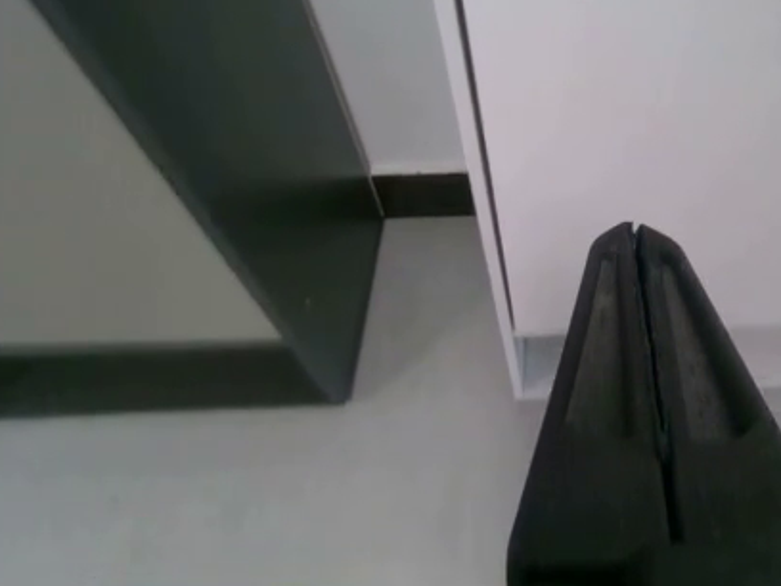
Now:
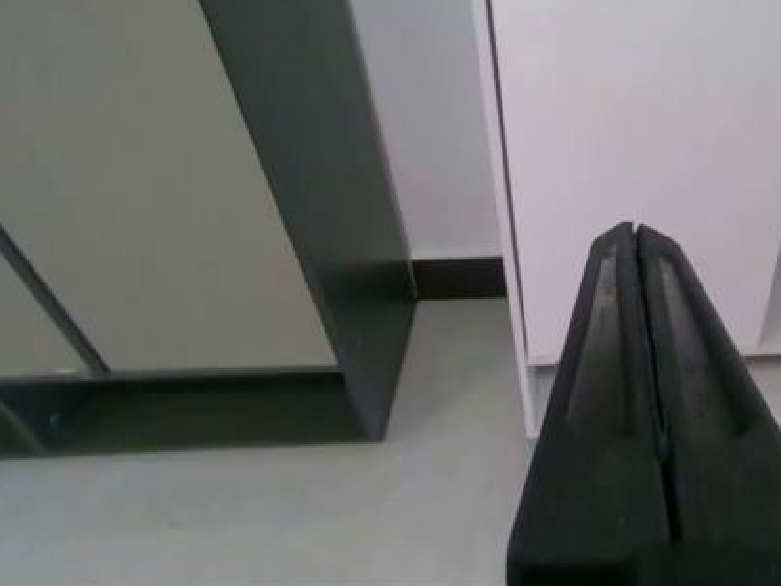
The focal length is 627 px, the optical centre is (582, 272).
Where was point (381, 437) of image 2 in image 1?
[347, 396]
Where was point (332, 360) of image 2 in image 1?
[270, 333]
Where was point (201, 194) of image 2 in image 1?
[49, 152]
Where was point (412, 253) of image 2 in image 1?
[372, 168]
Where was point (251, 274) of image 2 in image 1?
[149, 246]
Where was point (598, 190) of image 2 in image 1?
[608, 148]
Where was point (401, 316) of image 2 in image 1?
[366, 239]
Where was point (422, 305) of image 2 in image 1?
[390, 225]
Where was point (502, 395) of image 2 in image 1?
[486, 342]
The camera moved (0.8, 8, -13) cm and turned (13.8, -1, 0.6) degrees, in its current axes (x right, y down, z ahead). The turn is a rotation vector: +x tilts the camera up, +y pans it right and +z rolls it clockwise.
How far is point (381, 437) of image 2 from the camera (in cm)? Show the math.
Same point in image 1: (347, 396)
Lens distortion: small
Corrected for the turn = (347, 396) rotated by (-13.8, 1, -0.6) degrees = (343, 565)
Shift in y = 565 - 437 = 128 px
Pixels from centre = 565 - 272 = 293 px
Depth = (focal length * move down - pixels from centre * move ahead) / shift = (627 * 8 - 293 * (-13)) / 128 = (5016 - (-3809)) / 128 = 8825 / 128 = 68.9 cm
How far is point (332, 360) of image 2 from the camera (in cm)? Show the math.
Same point in image 1: (270, 333)
Lens distortion: small
Corrected for the turn = (270, 333) rotated by (-13.8, 1, -0.6) degrees = (268, 494)
Shift in y = 494 - 360 = 134 px
Pixels from centre = 494 - 272 = 222 px
Depth = (focal length * move down - pixels from centre * move ahead) / shift = (627 * 8 - 222 * (-13)) / 134 = (5016 - (-2886)) / 134 = 7902 / 134 = 59.0 cm
